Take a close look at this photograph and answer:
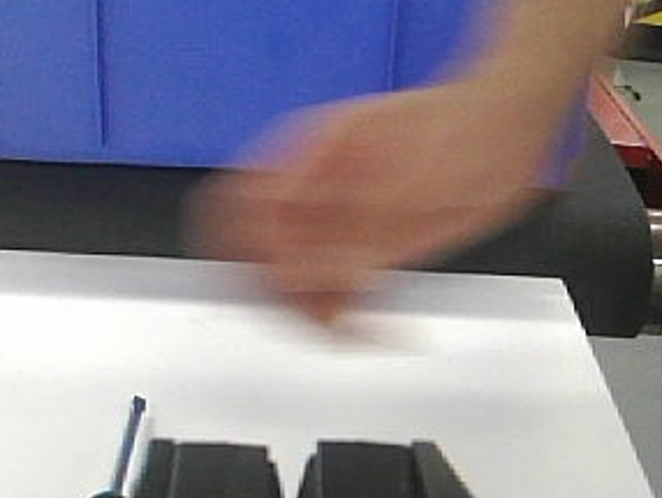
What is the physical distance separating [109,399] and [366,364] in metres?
0.136

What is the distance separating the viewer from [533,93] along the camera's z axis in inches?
18.00

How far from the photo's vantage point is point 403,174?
0.443 metres

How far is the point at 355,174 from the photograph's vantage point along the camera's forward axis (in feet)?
1.454

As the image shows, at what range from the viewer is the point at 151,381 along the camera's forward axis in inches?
23.12

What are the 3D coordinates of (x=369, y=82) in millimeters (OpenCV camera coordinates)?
(25, -106, 728)

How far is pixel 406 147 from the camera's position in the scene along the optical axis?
44.3 centimetres

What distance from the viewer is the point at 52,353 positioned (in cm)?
61.0

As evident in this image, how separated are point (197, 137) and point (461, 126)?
33.6 centimetres

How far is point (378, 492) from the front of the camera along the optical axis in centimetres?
10.6

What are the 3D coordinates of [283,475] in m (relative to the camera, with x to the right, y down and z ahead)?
(-0.021, 0.102, 0.519)

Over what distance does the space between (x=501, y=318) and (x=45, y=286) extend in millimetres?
270

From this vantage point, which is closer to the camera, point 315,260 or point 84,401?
point 315,260

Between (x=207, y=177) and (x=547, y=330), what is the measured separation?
25.1 centimetres

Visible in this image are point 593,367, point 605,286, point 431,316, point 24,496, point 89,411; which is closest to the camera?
point 24,496

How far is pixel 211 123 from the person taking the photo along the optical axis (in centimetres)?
74.5

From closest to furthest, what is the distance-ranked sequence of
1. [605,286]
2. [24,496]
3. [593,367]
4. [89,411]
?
[24,496], [89,411], [593,367], [605,286]

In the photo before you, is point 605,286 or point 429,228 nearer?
point 429,228

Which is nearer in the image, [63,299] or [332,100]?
[63,299]

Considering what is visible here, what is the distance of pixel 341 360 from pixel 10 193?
26.8cm

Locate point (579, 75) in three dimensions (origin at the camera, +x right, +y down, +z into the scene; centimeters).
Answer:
(10.3, -7.2, 47.7)

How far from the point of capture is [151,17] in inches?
28.21

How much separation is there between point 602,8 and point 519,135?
74 mm
